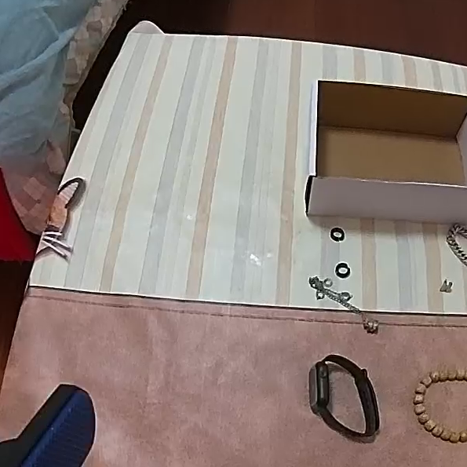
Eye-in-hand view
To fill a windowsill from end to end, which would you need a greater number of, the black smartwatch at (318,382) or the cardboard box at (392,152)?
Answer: the black smartwatch
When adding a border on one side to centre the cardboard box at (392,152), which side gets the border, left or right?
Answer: right
